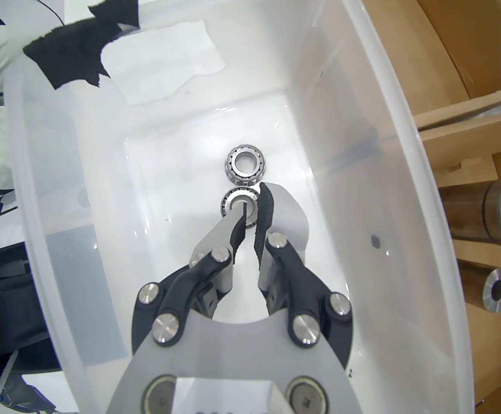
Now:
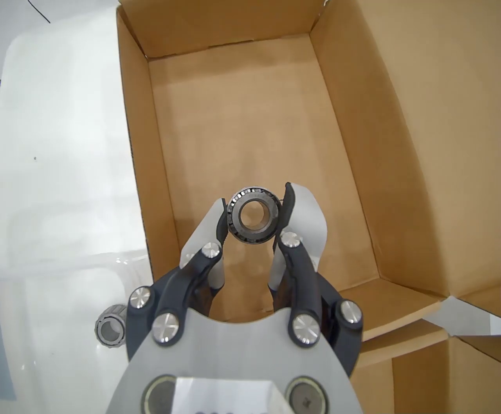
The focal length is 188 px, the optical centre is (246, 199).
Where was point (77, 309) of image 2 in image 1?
[192, 162]
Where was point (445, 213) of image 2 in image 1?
out of view
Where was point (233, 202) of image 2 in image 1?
moved
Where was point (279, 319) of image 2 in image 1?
on the gripper
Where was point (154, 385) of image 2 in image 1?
on the gripper
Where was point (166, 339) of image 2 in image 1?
on the gripper
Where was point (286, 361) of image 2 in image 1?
on the gripper
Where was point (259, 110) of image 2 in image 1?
out of view
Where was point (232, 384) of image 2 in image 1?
on the gripper
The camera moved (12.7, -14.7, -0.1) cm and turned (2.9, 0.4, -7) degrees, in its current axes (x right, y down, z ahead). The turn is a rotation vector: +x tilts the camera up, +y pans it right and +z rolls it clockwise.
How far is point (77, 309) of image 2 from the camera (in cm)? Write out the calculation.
Same point in image 1: (192, 162)
Lens distortion: too large to triangulate
Depth by eye ≈ 18.2 cm
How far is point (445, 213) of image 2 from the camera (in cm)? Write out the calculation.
Same point in image 1: out of view, so can't triangulate
Depth by eye ≈ 13.1 cm
